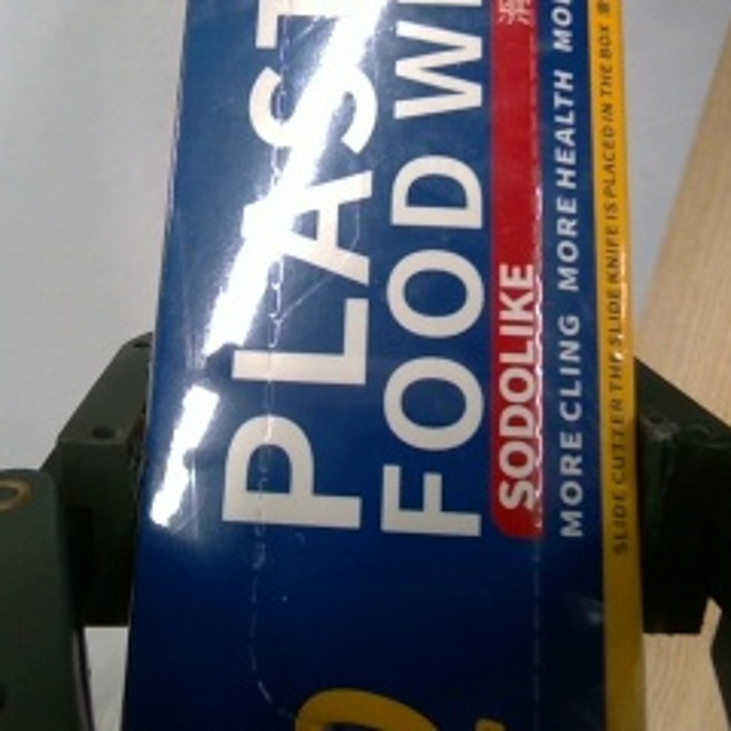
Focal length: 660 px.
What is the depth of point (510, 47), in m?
0.075
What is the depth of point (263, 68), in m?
0.077
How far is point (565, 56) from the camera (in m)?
0.075
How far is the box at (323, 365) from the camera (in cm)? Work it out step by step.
True size ≈ 5.1 cm
Endpoints: (153, 365), (628, 365)
Size in pixels = 628 - 153 = 475 px
Distance = focal length · true size / size in pixels = 660 · 5.1 / 475 = 7.1 cm
